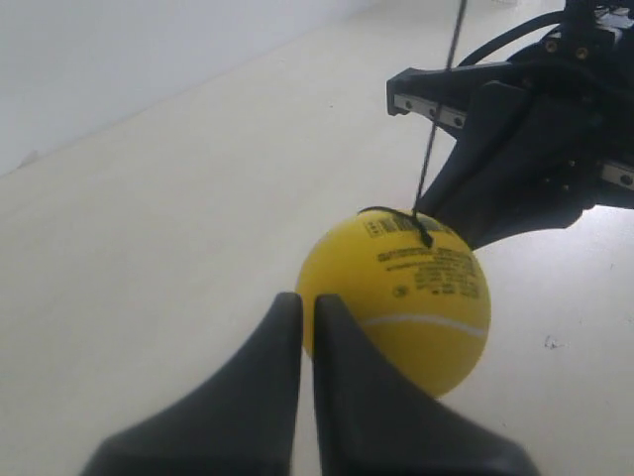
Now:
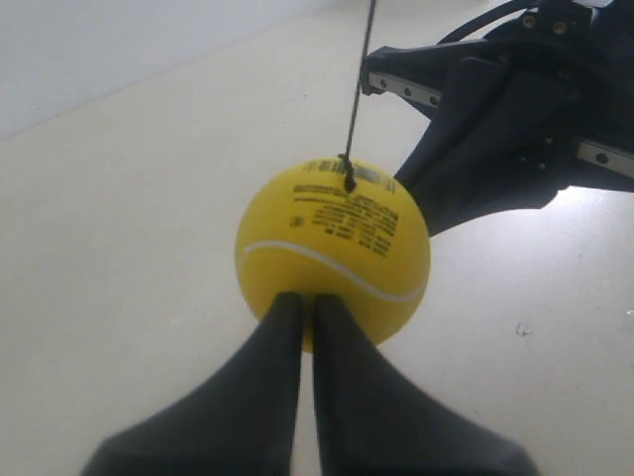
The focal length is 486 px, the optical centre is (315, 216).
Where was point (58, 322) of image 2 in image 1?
[103, 331]
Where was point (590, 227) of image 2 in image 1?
[621, 238]
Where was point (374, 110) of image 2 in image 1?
[401, 120]
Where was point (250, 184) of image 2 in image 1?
[280, 197]
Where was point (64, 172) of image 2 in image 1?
[105, 186]
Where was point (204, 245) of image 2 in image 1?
[237, 257]
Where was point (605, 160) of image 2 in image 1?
[630, 181]
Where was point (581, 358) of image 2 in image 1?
[610, 372]
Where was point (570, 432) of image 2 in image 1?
[598, 446]
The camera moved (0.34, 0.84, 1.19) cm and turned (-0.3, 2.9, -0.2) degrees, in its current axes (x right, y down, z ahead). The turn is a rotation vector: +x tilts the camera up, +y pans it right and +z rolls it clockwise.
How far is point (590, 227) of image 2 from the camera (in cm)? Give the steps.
In image 1: (621, 238)
Lens distortion: small
With the camera's turn undone = (621, 238) rotated by (0.3, -2.9, 0.2) degrees = (588, 236)
Parallax in y = 236 − 227 = 9 px, too small to triangulate
Estimated depth ≈ 42.6 cm
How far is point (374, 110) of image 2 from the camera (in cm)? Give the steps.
In image 1: (401, 120)
Lens distortion: small
With the camera's turn undone = (401, 120) rotated by (0.3, -2.9, 0.2) degrees = (376, 118)
Parallax in y = 118 − 110 = 8 px, too small to triangulate
Estimated depth ≈ 59.1 cm
